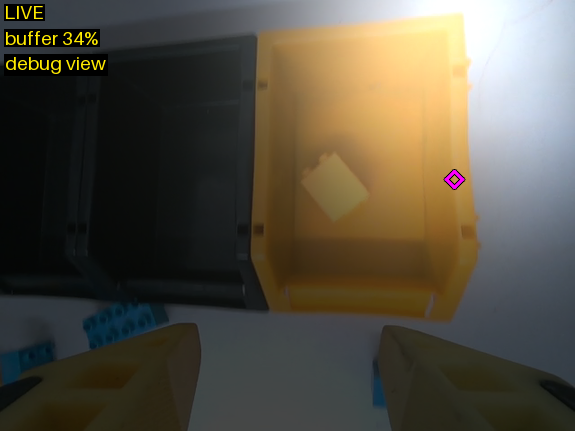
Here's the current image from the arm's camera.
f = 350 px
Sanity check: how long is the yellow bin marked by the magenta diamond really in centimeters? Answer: Approximately 18.1 centimetres
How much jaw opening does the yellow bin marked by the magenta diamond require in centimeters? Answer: Approximately 11.9 centimetres
